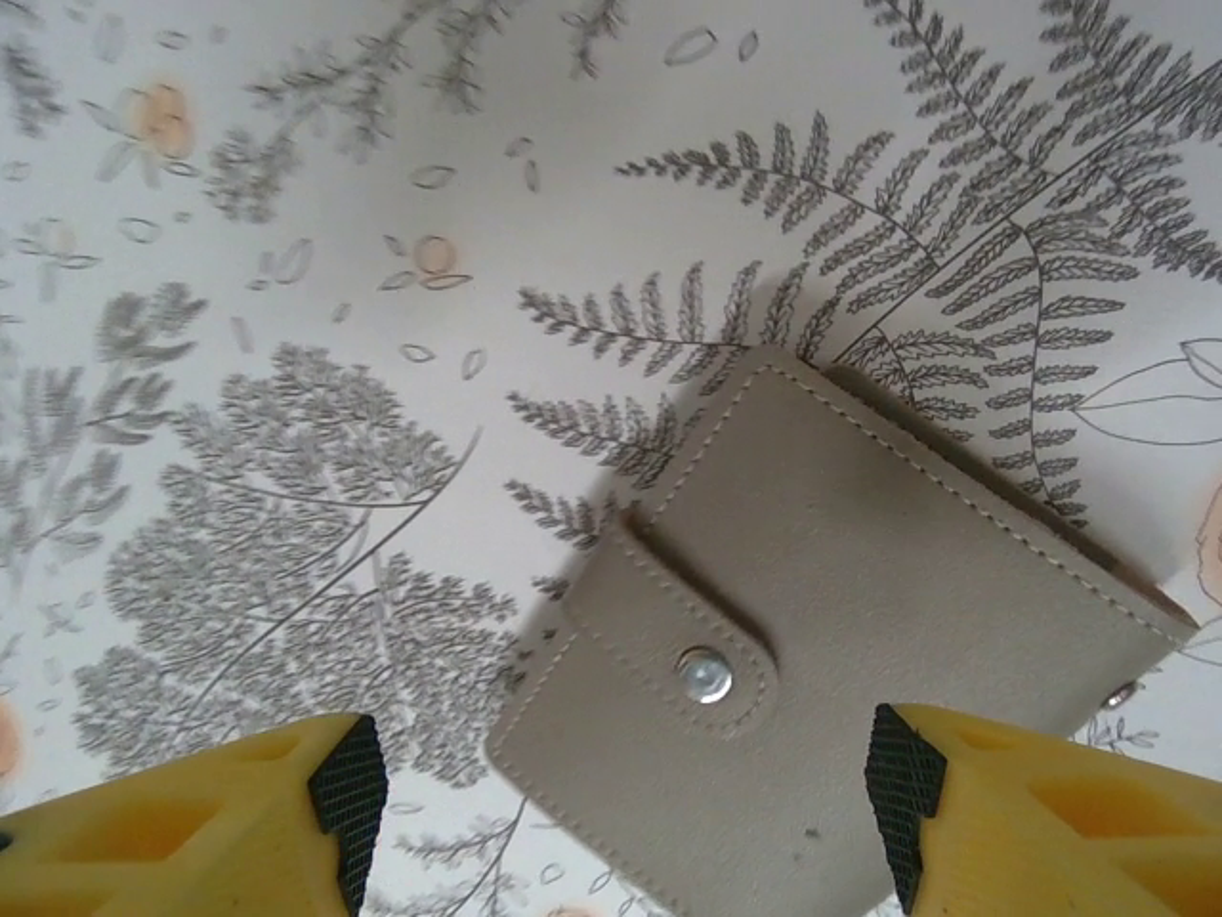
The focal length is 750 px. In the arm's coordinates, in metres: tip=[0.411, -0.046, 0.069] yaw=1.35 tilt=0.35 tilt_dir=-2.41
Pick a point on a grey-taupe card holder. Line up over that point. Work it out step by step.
Grey-taupe card holder: at (816, 568)
Going straight down, the gripper lands at: (695, 593)
Error right in the picture ≈ 0.021 m
Error up in the picture ≈ 0.007 m
Picture right, in the arm's axes = (cos(yaw), sin(yaw)) = (cos(1.35), sin(1.35)) = (0.219, 0.976)
Picture up, in the arm's axes = (-sin(yaw), cos(yaw)) = (-0.976, 0.219)
Move = error right × picture right + error up × picture up = 0.021 × (0.219, 0.976) + 0.007 × (-0.976, 0.219) = (-0.002, 0.022) m
Target = tip + move = (0.411, -0.046) + (-0.002, 0.022) = (0.409, -0.024) m
Length of the move = √((-0.002)² + 0.022²) = 0.022 m
Lined up before the move (within 0.02 m)? 0.022 ≥ 0.02, so no
